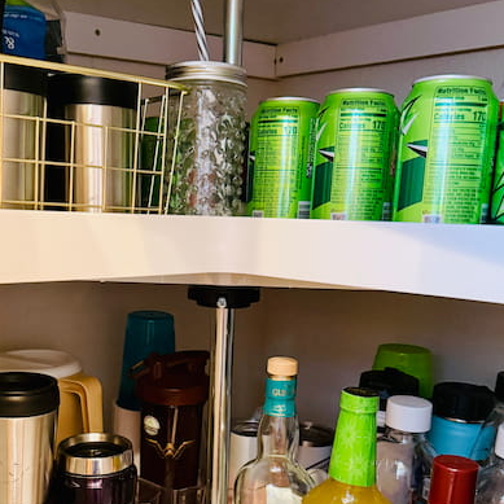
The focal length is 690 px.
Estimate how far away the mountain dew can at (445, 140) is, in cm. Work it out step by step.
Edges: (453, 75), (441, 224)
Physical span ≈ 12.4 cm
Span in the image = √((453 - 441)² + (224 - 75)²) = 149 px
Depth = focal length × physical span / span in the image = 690 × 12.4 / 149 = 57.4 cm
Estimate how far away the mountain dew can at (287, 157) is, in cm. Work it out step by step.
Edges: (286, 97), (276, 218)
Physical span ≈ 12.3 cm
Span in the image = √((286 - 276)² + (218 - 97)²) = 121 px
Depth = focal length × physical span / span in the image = 690 × 12.3 / 121 = 70.1 cm
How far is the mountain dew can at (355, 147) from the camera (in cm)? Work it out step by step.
Edges: (360, 88), (349, 220)
Physical span ≈ 12.4 cm
Span in the image = √((360 - 349)² + (220 - 88)²) = 132 px
Depth = focal length × physical span / span in the image = 690 × 12.4 / 132 = 64.8 cm
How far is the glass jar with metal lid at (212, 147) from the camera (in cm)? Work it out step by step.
Edges: (206, 61), (209, 216)
Physical span ≈ 16.0 cm
Span in the image = √((209 - 206)² + (216 - 61)²) = 155 px
Depth = focal length × physical span / span in the image = 690 × 16.0 / 155 = 71.2 cm
